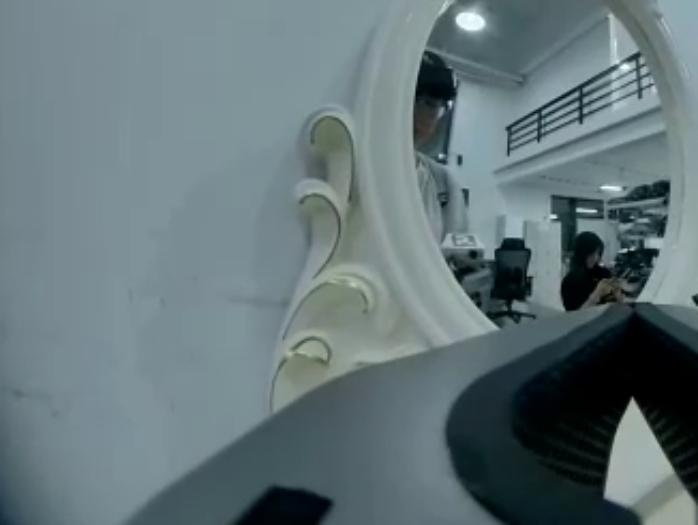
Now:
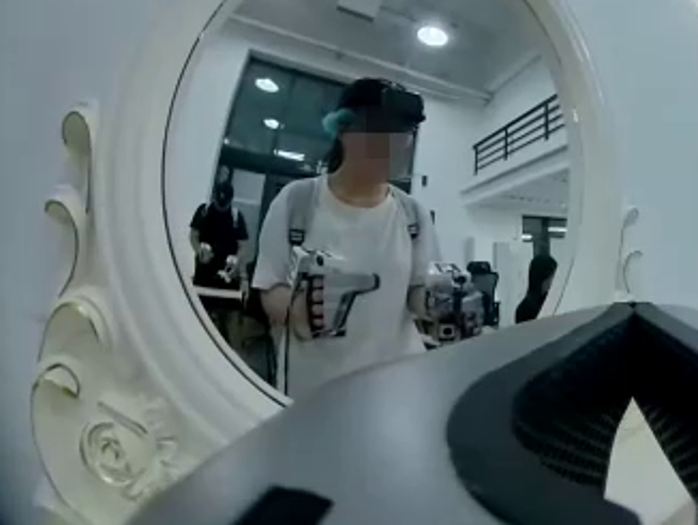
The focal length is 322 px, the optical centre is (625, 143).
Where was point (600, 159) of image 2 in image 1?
[697, 150]
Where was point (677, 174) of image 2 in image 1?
out of view
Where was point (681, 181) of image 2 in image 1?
out of view
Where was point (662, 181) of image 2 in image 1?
out of view
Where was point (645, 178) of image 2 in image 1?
out of view
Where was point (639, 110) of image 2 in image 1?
out of view
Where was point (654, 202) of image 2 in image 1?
out of view
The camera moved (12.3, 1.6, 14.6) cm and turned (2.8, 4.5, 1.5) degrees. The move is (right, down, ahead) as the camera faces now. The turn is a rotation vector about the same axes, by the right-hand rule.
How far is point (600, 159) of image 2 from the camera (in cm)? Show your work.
Same point in image 1: (697, 150)
Lens distortion: small
With the camera's turn undone = (697, 150) rotated by (-2.8, -4.5, -1.5) degrees = (671, 164)
Shift in x = 671 - 600 = 71 px
Pixels from centre = 671 - 625 = 46 px
Depth = (focal length * move right - pixels from centre * move ahead) / shift = (322 * 12.3 - 46 * 14.6) / 71 = (3960.6 - 671.6) / 71 = 3289 / 71 = 46.3 cm
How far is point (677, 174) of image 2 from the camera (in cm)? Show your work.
Same point in image 1: out of view, so can't triangulate
Estimated depth: about 59.7 cm
